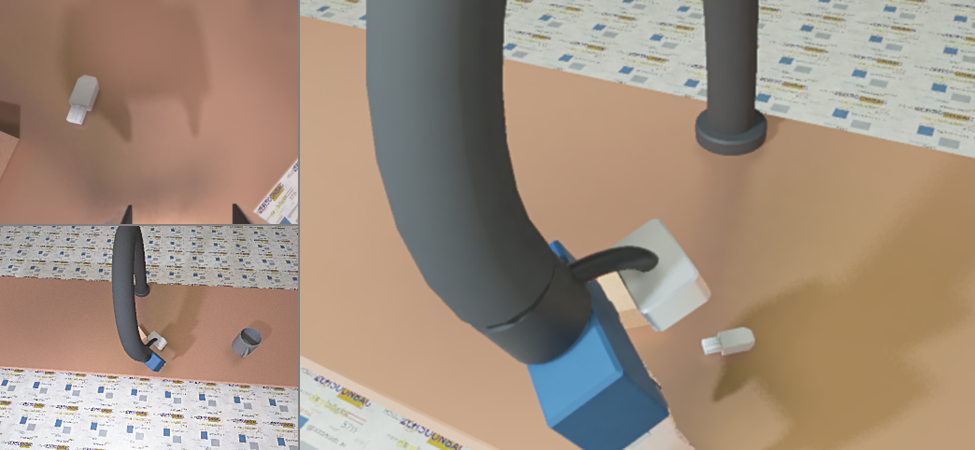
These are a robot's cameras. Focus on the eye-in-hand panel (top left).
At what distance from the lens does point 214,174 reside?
18.1 cm

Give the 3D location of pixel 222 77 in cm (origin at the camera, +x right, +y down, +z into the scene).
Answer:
(7.9, -3.7, 21.7)

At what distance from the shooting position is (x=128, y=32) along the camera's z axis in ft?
0.776

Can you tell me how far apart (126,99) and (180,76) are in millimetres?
61

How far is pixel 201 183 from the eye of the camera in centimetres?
17.9

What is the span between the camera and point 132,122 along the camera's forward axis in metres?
0.199

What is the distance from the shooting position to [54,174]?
0.182m

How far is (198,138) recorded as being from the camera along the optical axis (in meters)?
0.193

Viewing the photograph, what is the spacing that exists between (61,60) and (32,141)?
0.274 ft

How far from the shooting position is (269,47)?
0.764ft

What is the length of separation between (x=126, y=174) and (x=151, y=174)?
0.022 m

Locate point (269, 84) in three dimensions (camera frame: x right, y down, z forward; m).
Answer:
(0.130, -0.029, 0.215)

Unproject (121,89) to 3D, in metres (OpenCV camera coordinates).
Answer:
(-0.027, -0.022, 0.211)

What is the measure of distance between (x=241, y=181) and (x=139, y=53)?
16.2 centimetres

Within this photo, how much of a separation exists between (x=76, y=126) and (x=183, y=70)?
0.392 feet

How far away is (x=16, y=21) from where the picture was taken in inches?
9.39

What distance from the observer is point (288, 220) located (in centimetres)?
87.4

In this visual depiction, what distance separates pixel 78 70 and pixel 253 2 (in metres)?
0.232
